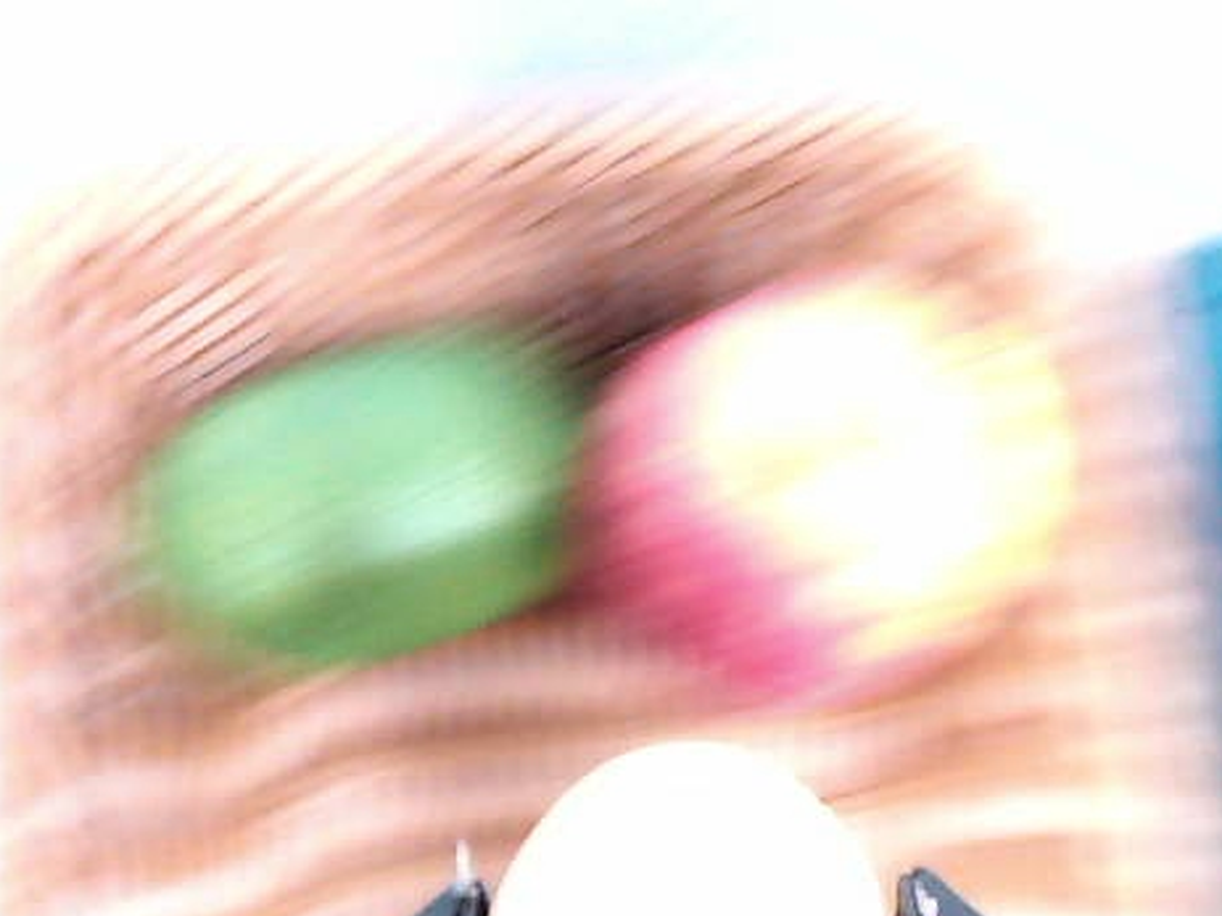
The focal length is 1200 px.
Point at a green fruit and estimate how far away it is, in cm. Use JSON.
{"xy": [360, 508], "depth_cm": 19.7}
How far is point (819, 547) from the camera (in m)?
0.184
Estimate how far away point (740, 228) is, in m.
0.223
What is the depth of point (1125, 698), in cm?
20.2
